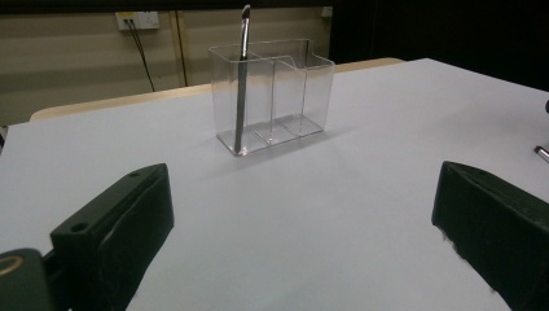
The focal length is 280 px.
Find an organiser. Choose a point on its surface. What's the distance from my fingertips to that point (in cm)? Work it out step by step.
Where the fingertips would meet: at (300, 171), depth ≈ 11.2 cm
Organiser: at (289, 74), depth ≈ 28.0 cm
Ahead = object depth - fingertip depth = 28.0 - 11.2 = 16.8 cm
Right of the fingertips ≈ 0.5 cm
Down from the fingertips ≈ -8.7 cm
Straight-line distance = sqrt(ahead^2 + right^2 + down^2) = sqrt(16.8^2 + 0.5^2 + (-8.7)^2) = 18.9 cm
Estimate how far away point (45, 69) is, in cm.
113.6
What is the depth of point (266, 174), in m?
0.277
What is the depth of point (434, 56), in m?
1.189
